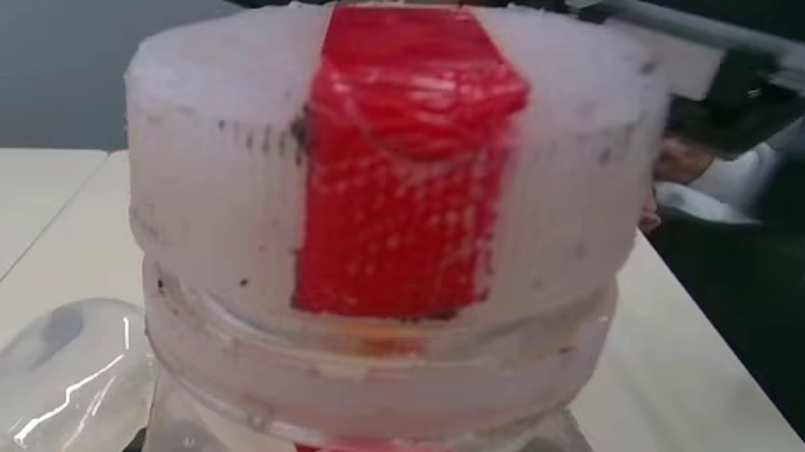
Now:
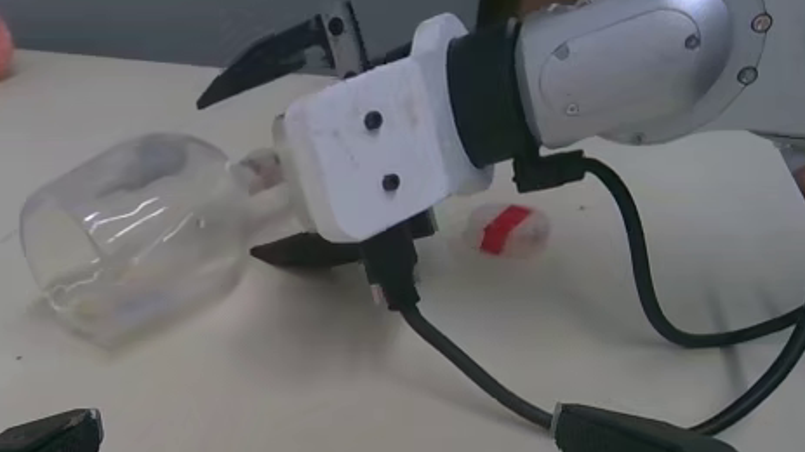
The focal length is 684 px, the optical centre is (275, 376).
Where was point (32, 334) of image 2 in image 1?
out of view
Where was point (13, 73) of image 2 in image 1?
out of view
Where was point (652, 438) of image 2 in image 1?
on the gripper
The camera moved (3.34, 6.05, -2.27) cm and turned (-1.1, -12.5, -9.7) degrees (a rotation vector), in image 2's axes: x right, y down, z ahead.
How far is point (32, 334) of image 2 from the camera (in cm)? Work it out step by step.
Match in image 1: out of view, so can't triangulate
Depth by eye ~ 28.0 cm
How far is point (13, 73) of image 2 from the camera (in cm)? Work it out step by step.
Match in image 1: out of view, so can't triangulate
Depth by eye ~ 64.5 cm
